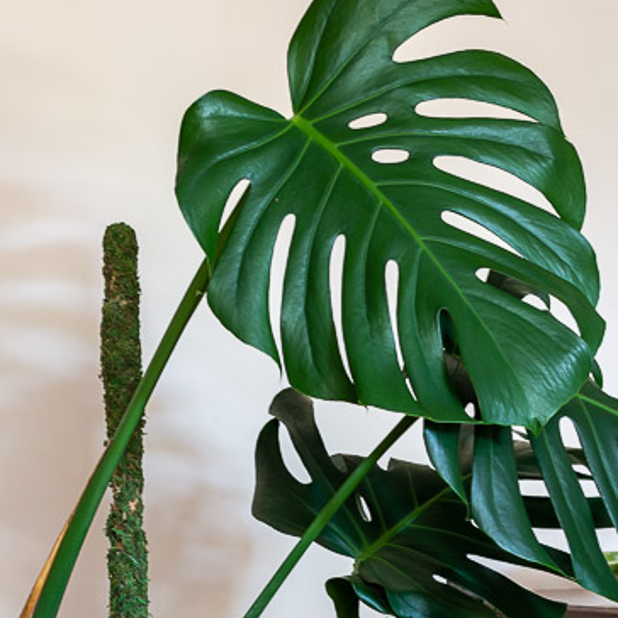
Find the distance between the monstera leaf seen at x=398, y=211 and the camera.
Roughly 140.5cm.

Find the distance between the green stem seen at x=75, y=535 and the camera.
Roughly 147.4cm.

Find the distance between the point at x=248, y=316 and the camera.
Roughly 139.0cm.

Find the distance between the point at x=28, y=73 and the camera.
Roughly 187.5cm.

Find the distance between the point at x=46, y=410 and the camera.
Roughly 190.4cm.

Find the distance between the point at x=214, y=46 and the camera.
Roughly 195.7cm.

